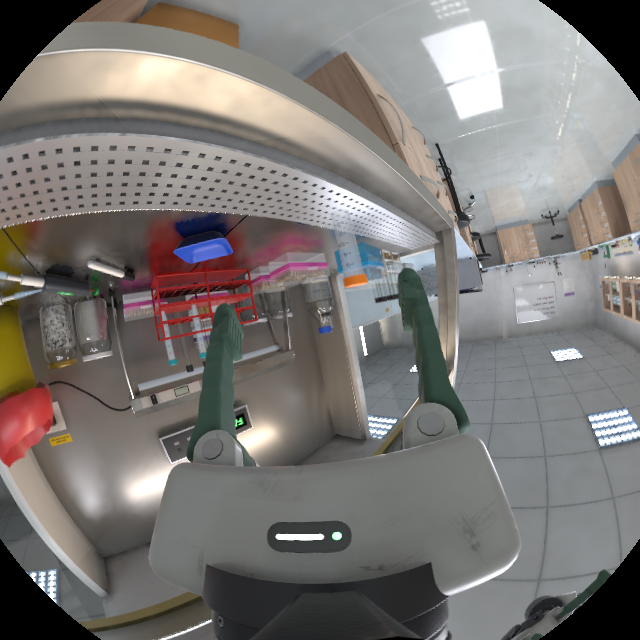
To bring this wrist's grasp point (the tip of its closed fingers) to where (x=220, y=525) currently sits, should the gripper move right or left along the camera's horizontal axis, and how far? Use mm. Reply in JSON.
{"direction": "left", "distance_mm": 22}

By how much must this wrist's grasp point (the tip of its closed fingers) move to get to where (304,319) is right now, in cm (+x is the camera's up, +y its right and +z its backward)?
(-1.1, -6.8, -88.9)

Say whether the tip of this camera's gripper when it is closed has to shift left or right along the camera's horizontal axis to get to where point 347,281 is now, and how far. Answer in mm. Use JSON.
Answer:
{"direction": "right", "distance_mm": 42}

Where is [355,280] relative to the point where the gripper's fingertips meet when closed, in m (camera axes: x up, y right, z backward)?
(0.042, 0.053, -0.147)

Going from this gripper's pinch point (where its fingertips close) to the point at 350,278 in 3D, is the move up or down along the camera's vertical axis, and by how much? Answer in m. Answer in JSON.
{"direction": "up", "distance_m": 0.046}

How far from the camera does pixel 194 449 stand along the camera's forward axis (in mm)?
70

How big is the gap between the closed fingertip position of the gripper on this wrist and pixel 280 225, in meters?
0.22

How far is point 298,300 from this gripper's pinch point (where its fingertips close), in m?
0.88

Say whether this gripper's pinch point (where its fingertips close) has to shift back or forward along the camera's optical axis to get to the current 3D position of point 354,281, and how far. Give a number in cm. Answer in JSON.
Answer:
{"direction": "forward", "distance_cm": 14.8}

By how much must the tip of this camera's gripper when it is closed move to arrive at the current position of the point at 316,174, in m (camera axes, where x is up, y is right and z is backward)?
(0.158, -0.001, -0.062)

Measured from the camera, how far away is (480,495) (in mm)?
34

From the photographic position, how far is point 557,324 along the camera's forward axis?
3.58 meters

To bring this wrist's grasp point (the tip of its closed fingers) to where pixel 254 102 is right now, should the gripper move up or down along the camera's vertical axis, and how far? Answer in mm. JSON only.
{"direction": "up", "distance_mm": 158}

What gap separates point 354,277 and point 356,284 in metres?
0.01

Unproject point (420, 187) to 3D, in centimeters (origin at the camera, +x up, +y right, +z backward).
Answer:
(24.6, 18.7, -35.8)

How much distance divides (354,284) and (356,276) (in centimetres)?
1.2

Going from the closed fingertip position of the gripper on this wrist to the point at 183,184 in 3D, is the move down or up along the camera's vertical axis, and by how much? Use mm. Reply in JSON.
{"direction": "up", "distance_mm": 113}

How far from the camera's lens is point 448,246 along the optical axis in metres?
0.63

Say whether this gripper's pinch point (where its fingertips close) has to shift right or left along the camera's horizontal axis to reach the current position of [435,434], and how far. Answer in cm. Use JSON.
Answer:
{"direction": "right", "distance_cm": 3.8}

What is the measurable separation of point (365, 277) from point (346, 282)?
0.094ft
